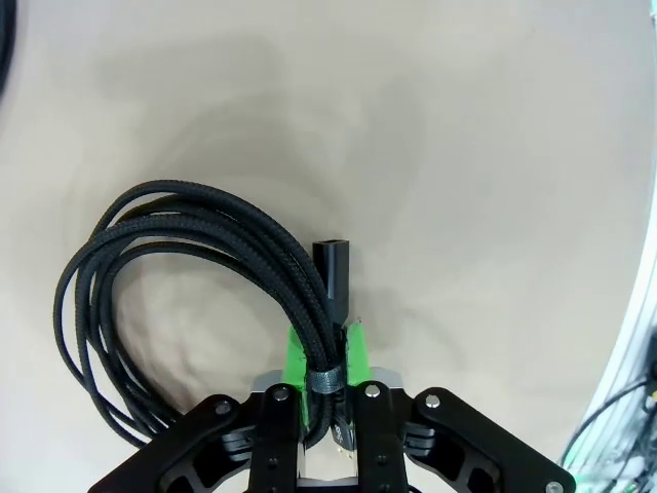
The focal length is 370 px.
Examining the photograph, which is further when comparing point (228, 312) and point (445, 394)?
point (228, 312)

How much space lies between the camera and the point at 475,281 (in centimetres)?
15.6

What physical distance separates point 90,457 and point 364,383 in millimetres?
231

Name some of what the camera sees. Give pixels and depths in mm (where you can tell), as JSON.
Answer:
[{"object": "braided coil", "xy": [155, 258], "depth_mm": 157}, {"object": "table", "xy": [482, 154], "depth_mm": 141}, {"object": "cable", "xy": [237, 234]}]

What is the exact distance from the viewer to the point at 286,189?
14.7cm

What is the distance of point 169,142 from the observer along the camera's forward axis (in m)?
0.143

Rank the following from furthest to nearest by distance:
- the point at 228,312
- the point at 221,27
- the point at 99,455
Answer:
the point at 99,455
the point at 228,312
the point at 221,27

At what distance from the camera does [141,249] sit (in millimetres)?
143

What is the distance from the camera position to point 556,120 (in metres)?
0.135

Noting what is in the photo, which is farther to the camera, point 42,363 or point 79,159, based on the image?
point 42,363

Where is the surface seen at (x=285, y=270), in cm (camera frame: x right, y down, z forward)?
(-1.4, 0.6, 12.5)

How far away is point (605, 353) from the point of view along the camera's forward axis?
166mm

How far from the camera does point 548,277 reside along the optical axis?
0.155 meters

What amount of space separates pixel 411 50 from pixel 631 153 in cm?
12.3

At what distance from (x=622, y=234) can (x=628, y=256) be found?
1.4cm

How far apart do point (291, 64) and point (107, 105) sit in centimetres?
8.5

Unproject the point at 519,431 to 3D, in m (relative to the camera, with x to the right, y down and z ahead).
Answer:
(0.113, 0.105, 0.181)

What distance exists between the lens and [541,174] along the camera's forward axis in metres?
0.142
